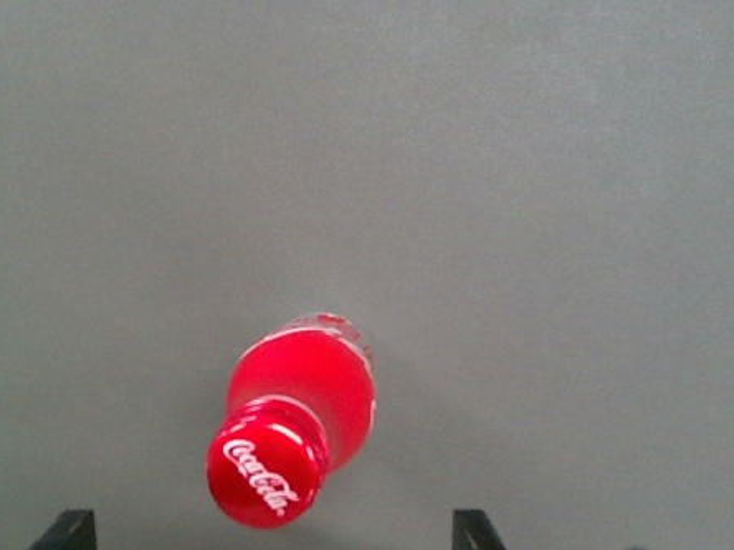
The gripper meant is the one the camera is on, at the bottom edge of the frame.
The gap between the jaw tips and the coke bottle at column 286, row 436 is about 3.6 cm.
